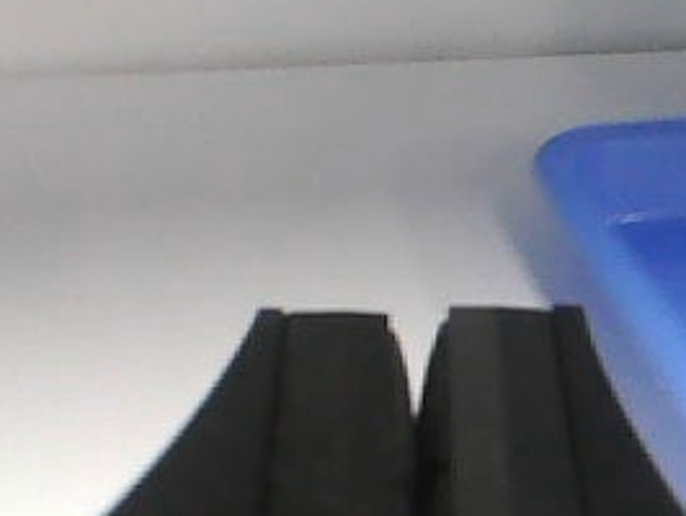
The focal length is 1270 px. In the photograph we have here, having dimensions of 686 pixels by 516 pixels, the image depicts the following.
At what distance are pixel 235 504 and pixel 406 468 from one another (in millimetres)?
14

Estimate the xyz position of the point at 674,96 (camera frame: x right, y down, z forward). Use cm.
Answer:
(14.8, -7.1, 55.6)

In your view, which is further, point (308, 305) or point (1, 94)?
point (1, 94)

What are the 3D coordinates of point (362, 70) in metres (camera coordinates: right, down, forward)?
(0.008, -0.085, 0.578)

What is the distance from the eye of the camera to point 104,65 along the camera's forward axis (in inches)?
22.73

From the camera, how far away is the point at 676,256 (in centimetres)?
43.5

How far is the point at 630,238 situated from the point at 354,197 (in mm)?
104

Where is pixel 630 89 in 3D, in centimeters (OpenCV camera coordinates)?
(13.0, -7.5, 56.4)

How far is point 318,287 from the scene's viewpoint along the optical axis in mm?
427

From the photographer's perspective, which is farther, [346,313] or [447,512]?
[346,313]

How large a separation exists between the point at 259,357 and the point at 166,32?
1.577ft

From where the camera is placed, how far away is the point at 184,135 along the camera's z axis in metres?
0.520

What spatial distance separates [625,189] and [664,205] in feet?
0.053

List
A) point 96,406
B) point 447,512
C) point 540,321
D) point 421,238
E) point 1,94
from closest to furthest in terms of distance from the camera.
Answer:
1. point 447,512
2. point 540,321
3. point 96,406
4. point 421,238
5. point 1,94

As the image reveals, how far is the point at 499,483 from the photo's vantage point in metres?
0.093

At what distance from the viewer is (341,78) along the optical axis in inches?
22.42

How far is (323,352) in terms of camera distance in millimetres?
113

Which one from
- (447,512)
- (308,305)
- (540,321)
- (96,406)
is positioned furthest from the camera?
(308,305)

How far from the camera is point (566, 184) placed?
421mm

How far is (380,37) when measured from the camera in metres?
0.589

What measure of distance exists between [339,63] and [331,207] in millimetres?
141

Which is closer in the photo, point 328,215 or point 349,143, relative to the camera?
point 328,215

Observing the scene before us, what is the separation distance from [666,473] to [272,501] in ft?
0.920
